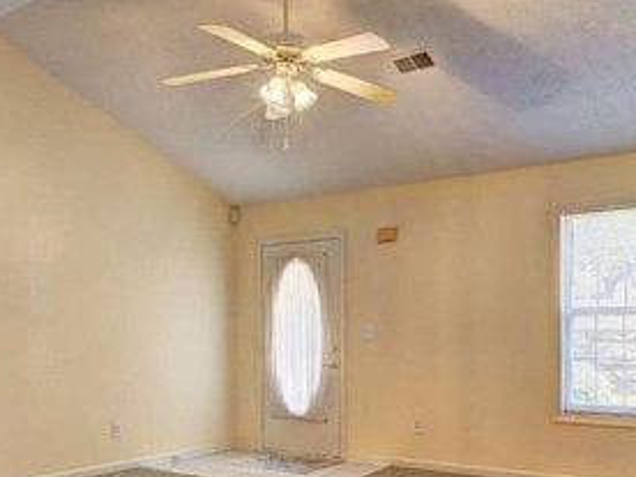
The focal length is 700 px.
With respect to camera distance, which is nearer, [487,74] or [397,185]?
[487,74]

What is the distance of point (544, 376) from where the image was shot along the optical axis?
5.23m

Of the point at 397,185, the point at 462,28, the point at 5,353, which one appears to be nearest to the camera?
the point at 462,28

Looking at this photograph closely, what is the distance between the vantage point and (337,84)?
3.43 metres

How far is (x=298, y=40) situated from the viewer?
312 cm

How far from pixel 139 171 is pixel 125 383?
185cm

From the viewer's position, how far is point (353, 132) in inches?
219

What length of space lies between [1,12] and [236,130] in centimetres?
186

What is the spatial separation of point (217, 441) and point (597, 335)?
146 inches

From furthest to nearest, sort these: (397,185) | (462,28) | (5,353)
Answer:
(397,185) > (5,353) > (462,28)

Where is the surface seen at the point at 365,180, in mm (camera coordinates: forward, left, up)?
(6180, -414, 475)

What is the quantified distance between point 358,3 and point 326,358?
10.9 feet

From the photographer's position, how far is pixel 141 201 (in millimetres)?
6225

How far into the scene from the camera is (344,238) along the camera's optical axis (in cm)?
642

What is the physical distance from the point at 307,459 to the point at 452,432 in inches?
54.9

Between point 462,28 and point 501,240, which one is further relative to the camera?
point 501,240

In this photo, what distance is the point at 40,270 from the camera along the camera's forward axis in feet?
17.6

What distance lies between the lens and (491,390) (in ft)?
17.9

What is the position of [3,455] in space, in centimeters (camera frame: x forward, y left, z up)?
(495, 230, -159)

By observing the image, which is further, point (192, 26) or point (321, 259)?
point (321, 259)

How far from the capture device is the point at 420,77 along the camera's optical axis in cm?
478

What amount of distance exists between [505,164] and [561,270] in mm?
932

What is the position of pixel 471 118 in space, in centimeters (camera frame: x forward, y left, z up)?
(506, -108, 82)
